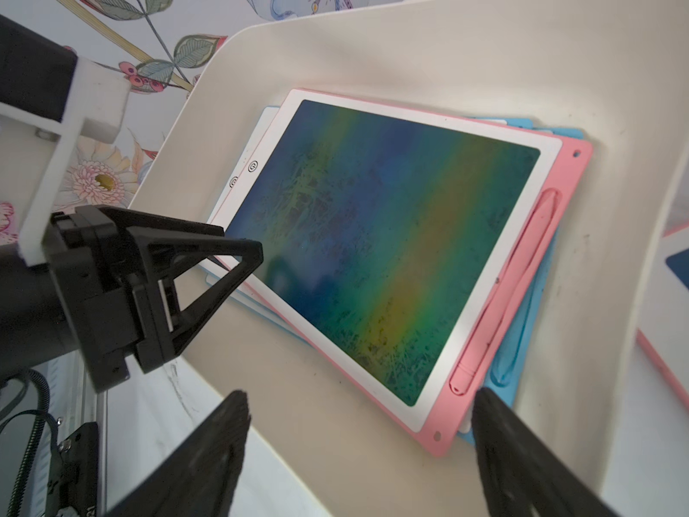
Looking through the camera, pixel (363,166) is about 0.214 meters away.
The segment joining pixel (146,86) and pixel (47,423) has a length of 0.367 meters.
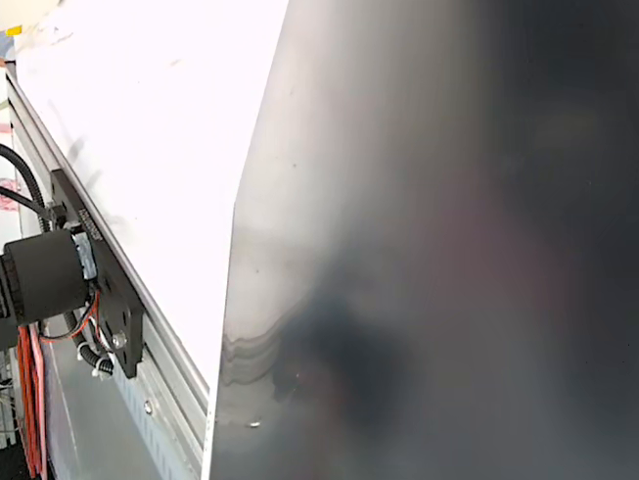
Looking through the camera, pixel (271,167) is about 0.268 meters away.
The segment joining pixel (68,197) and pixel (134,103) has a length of 0.195 meters.
